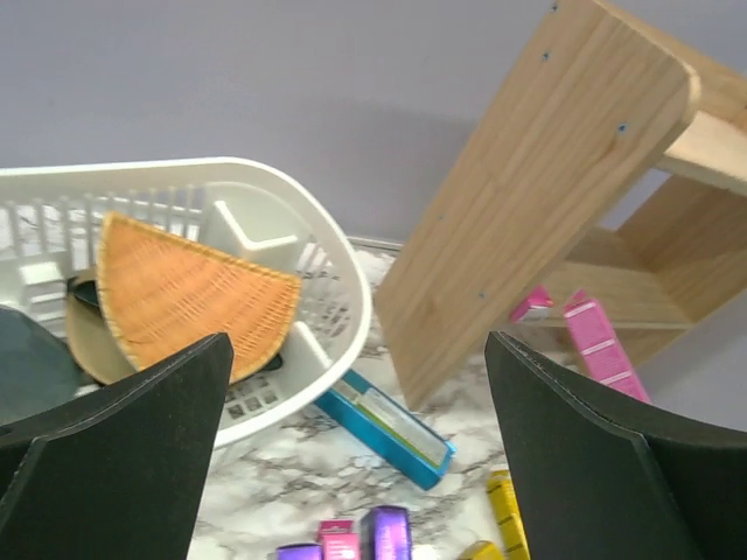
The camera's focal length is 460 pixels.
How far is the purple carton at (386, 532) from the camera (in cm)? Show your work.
Physical span ≈ 5.2 cm
Opposite edges: (361, 532), (410, 532)
Span in pixels = 410 − 361 = 49 px
Depth = focal length × physical span ÷ span in pixels = 460 × 5.2 ÷ 49 = 48.8 cm
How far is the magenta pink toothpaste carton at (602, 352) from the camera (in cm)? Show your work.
Physical span ≈ 3.4 cm
Opposite edges: (585, 361), (620, 343)
Span in pixels = √((620 − 585)² + (361 − 343)²) = 39 px
Depth = focal length × physical span ÷ span in pixels = 460 × 3.4 ÷ 39 = 40.1 cm
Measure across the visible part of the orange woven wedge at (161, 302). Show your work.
Physical span ≈ 19.0 cm
Opposite edges: (97, 280), (280, 345)
Span in pixels = √((280 − 97)² + (345 − 280)²) = 194 px
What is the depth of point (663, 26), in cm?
64.6
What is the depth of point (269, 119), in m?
0.640
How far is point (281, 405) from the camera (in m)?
0.377
